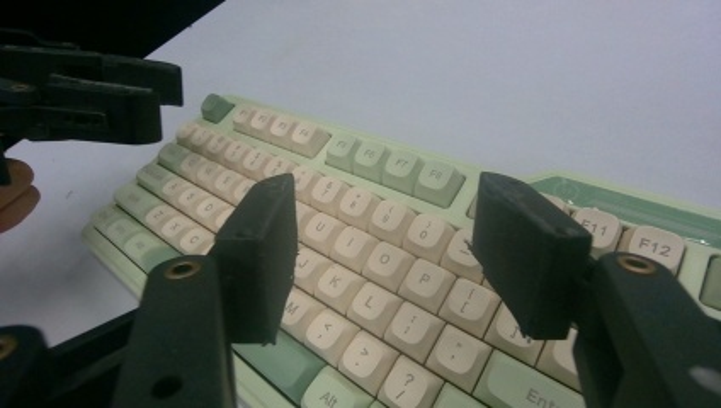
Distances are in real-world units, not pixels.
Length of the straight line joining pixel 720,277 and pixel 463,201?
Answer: ~9 centimetres
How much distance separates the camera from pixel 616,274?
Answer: ~7 centimetres
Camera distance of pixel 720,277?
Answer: ~12 centimetres
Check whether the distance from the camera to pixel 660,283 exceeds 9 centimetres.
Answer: no
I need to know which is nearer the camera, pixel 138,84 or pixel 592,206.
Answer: pixel 592,206
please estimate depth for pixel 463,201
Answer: ~17 centimetres
